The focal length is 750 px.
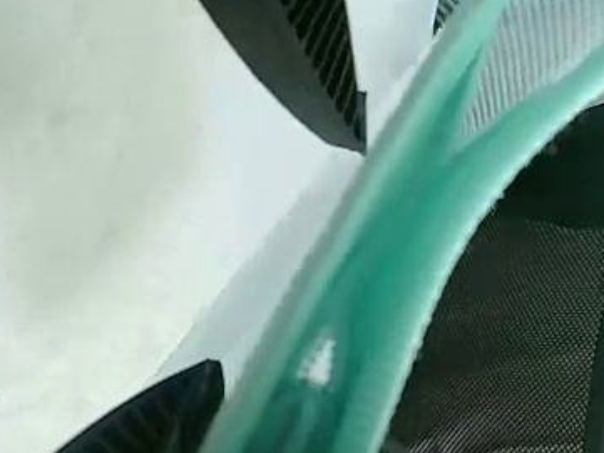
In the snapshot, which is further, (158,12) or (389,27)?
(389,27)

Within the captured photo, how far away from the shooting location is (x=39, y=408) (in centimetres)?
35.0

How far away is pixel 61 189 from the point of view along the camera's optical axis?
1.150 feet

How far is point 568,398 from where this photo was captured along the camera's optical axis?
0.597 metres

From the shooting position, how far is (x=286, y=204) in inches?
18.63

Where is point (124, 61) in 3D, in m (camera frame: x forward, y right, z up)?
(0.373, -0.087, 0.081)

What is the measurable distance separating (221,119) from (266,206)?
0.208ft

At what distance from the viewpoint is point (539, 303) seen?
2.127 feet

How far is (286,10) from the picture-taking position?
0.147m

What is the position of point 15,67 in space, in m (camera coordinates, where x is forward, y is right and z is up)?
(0.329, -0.124, 0.069)

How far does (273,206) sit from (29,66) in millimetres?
175

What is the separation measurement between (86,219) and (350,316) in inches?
10.91

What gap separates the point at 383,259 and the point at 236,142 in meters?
0.333

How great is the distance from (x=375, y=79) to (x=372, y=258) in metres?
0.440

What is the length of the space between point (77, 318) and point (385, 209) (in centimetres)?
28.4

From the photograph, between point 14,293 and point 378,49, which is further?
point 378,49

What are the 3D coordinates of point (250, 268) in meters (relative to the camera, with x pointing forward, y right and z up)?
(0.452, -0.031, -0.025)

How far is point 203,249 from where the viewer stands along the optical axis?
0.421 m

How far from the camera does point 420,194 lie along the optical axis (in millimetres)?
111

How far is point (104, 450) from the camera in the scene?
0.346 ft
